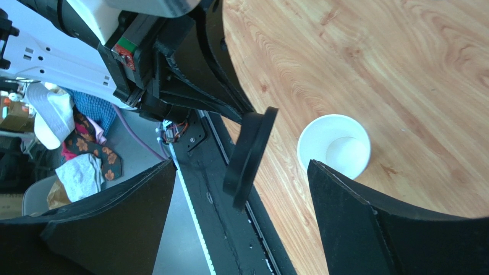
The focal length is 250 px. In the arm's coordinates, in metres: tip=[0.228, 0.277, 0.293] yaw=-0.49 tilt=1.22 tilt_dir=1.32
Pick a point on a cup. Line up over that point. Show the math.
Cup: pixel (333, 143)
Spot straight below the gripper: (255, 168)
Error right in the image ~ -0.004 m
Error up in the image ~ 0.069 m
Image right, in the arm's axes = (cos(yaw), sin(yaw)) = (cos(-0.49), sin(-0.49)) = (0.882, -0.471)
Image up, in the arm's axes = (-sin(yaw), cos(yaw)) = (0.471, 0.882)
Move = error right * image right + error up * image up = -0.004 * (0.882, -0.471) + 0.069 * (0.471, 0.882) = (0.029, 0.063) m
New position = tip + move = (0.228, 0.277) + (0.029, 0.063) = (0.257, 0.340) m
Length of the move = sqrt(0.029**2 + 0.063**2) = 0.069 m
Already lined up (within 0.02 m)? 0.069 >= 0.02, so no
